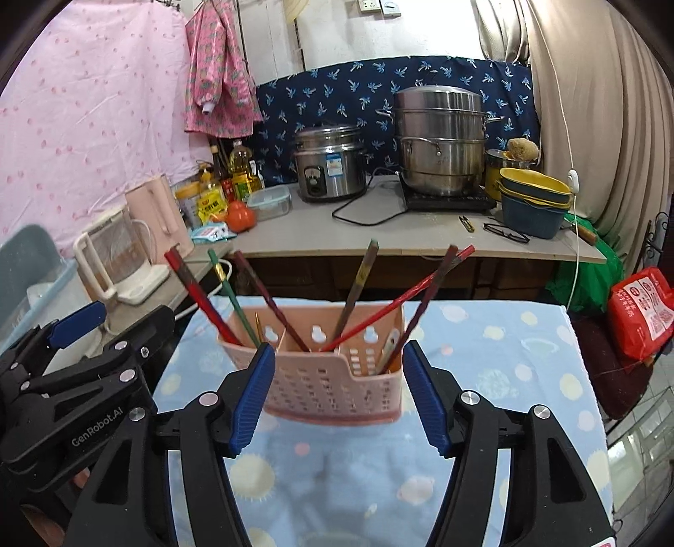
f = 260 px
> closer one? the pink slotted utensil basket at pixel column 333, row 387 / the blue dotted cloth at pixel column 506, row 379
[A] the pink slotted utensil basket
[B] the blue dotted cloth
A
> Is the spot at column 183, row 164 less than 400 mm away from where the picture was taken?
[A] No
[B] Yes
A
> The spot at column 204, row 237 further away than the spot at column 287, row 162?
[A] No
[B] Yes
A
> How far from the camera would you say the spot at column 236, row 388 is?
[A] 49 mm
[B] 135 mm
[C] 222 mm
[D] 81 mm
D
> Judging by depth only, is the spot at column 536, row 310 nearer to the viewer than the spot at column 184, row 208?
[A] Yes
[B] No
A
